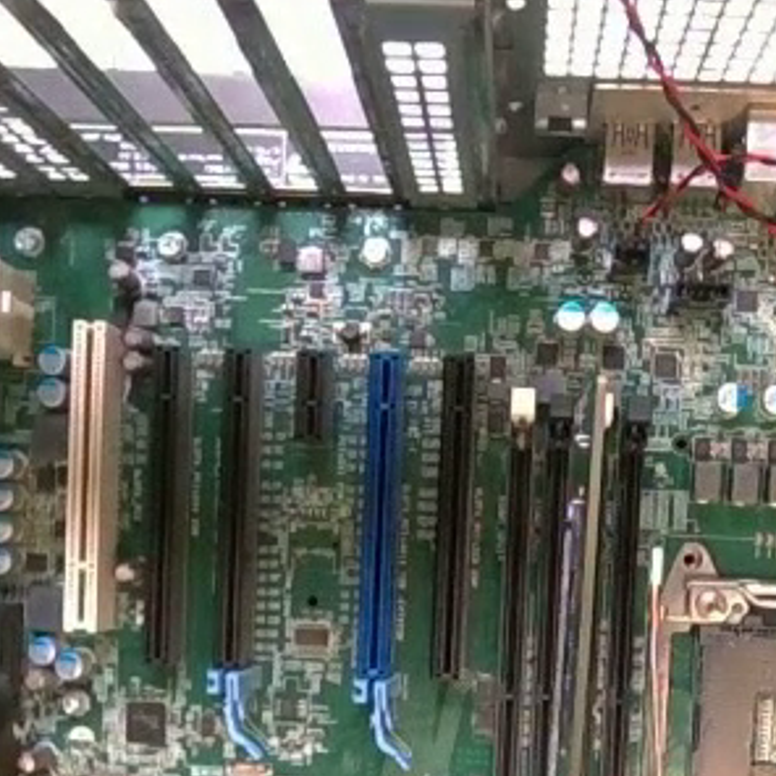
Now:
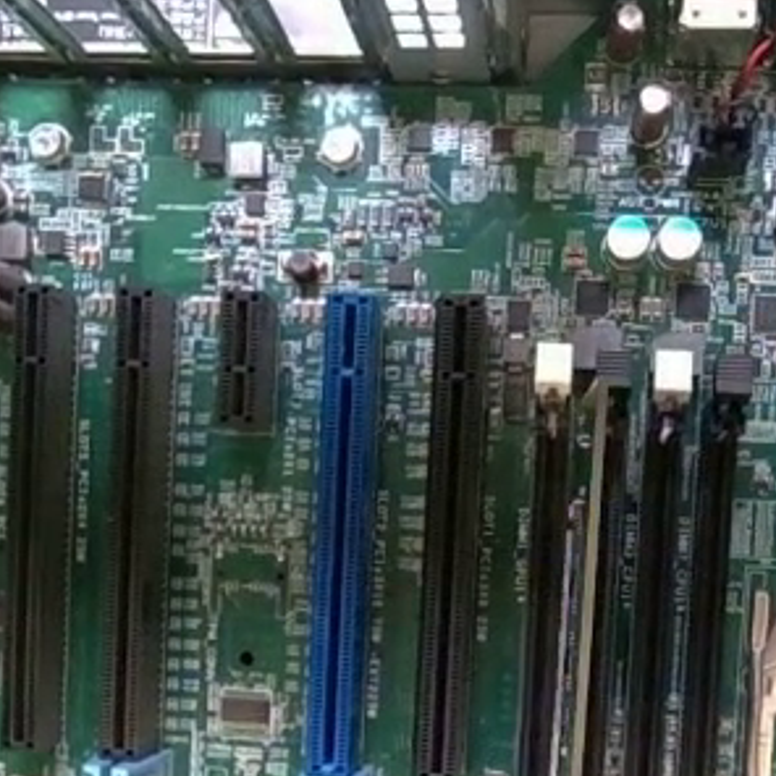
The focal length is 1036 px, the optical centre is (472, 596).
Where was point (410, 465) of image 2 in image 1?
[425, 468]
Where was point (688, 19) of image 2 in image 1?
[607, 177]
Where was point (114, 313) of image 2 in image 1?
[221, 364]
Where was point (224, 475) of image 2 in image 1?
[296, 475]
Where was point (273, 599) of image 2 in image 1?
[331, 559]
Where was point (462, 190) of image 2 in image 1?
[459, 281]
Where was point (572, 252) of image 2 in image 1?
[533, 324]
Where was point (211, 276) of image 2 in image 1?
[286, 338]
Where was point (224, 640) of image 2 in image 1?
[296, 589]
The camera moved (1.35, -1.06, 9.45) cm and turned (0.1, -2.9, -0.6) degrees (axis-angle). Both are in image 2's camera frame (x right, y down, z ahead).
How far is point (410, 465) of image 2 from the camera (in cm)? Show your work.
In image 1: (425, 468)
Lens distortion: small
Without the rotation = (425, 468) rotated by (-0.1, 2.9, 0.6) degrees = (479, 470)
Parallax in x = 479 - 410 = 69 px
Pixels from centre = 479 - 472 = 7 px
Depth = (focal length * move right - pixels from centre * move ahead) / parallax = (1036 * 1.35 - 7 * 9.45) / 69 = (1398.6 - 66.15) / 69 = 1332.45 / 69 = 19.3 cm
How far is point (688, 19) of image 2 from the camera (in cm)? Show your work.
In image 1: (607, 177)
Lens distortion: small
Without the rotation = (607, 177) rotated by (-0.1, 2.9, 0.6) degrees = (665, 177)
Parallax in y = 177 - 19 = 158 px
Pixels from centre = 177 - 596 = -419 px
Depth = (focal length * move down - pixels from centre * move ahead) / parallax = (1036 * (-1.06) - (-419) * 9.45) / 158 = (-1098.16 - (-3959.55)) / 158 = 2861.39 / 158 = 18.1 cm
